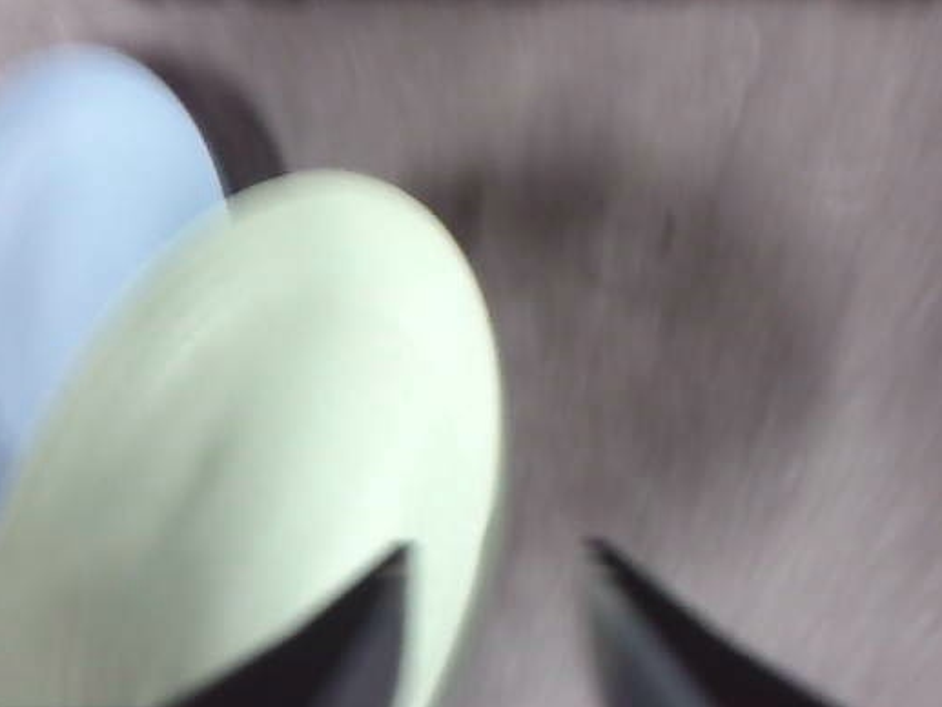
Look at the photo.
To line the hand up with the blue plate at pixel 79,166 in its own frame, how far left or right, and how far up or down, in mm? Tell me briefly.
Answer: Shift 195 mm to the left and 36 mm up.
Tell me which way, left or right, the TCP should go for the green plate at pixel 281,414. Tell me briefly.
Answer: Left!
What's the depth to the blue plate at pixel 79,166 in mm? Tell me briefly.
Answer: Close to 383 mm.
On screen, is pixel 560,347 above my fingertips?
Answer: Yes.
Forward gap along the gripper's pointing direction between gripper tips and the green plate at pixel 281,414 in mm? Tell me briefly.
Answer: Roughly 111 mm.
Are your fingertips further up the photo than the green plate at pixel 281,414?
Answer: No.
